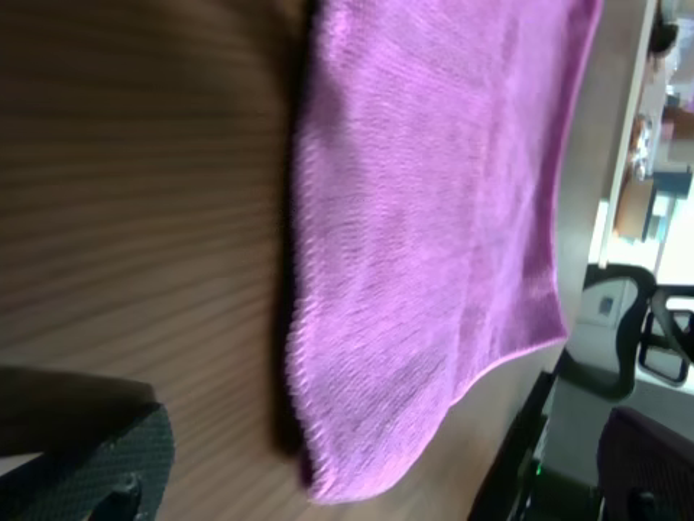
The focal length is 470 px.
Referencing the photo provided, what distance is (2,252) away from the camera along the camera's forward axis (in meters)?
0.070

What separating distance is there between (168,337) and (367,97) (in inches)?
3.30

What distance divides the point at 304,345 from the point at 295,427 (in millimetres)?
32

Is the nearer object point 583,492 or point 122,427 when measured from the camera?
point 122,427

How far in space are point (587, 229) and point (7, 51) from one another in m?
0.810

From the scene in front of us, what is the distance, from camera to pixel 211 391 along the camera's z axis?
11.1 cm

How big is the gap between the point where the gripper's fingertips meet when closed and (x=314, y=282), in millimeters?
45

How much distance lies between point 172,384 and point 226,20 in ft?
0.244

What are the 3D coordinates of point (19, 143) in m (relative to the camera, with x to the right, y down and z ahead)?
(-0.046, -0.016, 0.069)

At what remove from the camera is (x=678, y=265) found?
2.806 metres

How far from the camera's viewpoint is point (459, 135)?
0.644 ft

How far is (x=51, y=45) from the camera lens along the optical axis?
0.070 meters

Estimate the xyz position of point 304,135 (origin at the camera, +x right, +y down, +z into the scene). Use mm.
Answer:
(-10, -31, 116)

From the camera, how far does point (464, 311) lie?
0.248 meters

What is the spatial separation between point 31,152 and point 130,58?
22 millimetres

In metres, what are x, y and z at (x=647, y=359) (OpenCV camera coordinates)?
(1.118, 0.369, 1.664)

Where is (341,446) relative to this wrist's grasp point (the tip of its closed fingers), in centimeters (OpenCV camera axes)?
(-0.7, 2.3, 5.0)

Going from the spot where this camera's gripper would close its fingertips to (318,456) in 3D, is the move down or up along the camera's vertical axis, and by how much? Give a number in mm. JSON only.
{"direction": "down", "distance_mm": 22}

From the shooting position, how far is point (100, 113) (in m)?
0.078

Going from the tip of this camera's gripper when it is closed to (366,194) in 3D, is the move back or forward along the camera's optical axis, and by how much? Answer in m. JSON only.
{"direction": "forward", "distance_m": 0.049}

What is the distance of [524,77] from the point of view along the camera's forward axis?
258 mm

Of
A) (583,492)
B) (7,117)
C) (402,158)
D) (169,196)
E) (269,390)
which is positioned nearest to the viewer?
(7,117)

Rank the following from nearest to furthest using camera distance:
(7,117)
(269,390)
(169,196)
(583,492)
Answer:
(7,117) → (169,196) → (269,390) → (583,492)

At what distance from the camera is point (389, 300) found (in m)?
0.170

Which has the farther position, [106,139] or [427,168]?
[427,168]

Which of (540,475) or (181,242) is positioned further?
(540,475)

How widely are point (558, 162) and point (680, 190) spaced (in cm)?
143.3
